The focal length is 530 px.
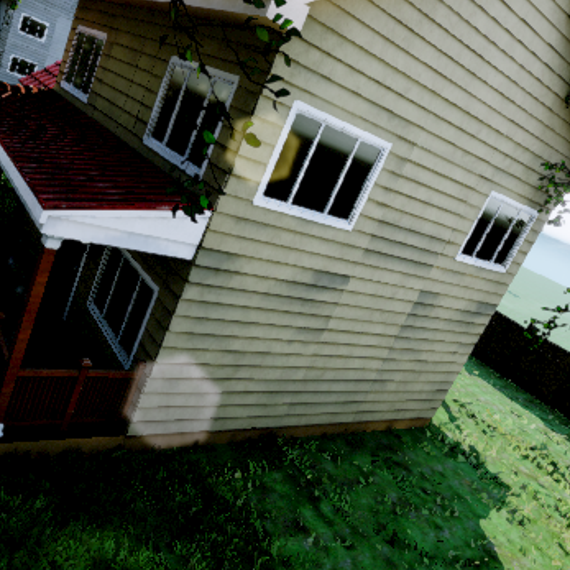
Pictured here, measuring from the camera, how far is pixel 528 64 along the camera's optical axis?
8.76 metres

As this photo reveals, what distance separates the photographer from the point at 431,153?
8.42m

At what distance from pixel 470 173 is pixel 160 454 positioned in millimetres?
6838

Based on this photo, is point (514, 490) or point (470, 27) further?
point (514, 490)

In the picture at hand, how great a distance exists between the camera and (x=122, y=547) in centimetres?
584

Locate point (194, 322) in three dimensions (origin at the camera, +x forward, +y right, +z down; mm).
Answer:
(7163, -1267, 509)

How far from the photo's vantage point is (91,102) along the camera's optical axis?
32.4 ft

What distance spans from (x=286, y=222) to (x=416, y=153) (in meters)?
2.45

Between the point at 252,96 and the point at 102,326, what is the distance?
14.6ft

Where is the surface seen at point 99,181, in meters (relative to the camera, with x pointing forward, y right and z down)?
(6.36, -2.36, -1.31)

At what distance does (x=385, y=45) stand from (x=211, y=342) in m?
4.63

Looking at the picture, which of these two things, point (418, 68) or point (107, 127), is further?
point (107, 127)

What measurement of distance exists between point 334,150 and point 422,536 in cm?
632

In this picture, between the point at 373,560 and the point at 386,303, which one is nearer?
the point at 373,560

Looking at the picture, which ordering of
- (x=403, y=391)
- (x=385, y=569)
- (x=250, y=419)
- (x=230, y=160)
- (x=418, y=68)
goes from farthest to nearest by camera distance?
(x=403, y=391) > (x=250, y=419) > (x=385, y=569) > (x=418, y=68) > (x=230, y=160)

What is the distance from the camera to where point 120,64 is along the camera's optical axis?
9090 millimetres

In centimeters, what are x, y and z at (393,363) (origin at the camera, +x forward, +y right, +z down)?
(1077, 207, 152)

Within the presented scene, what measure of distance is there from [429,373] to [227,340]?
19.0 ft

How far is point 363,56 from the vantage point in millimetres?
6729

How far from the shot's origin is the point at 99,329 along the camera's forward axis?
8404mm

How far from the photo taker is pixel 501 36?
808cm

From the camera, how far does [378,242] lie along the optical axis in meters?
8.69

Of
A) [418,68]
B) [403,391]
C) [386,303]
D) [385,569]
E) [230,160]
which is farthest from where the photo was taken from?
[403,391]
